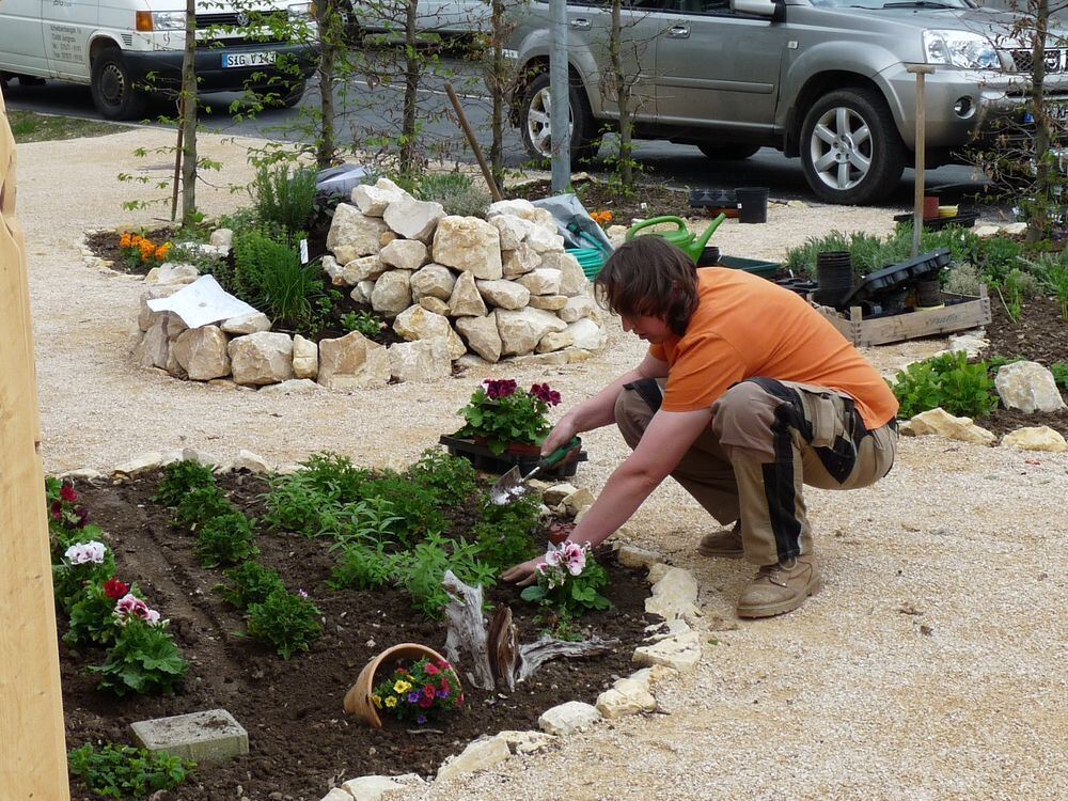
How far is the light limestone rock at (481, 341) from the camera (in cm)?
694.9
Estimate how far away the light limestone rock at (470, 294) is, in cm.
697.3
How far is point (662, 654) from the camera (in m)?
3.686
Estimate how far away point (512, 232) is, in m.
7.156
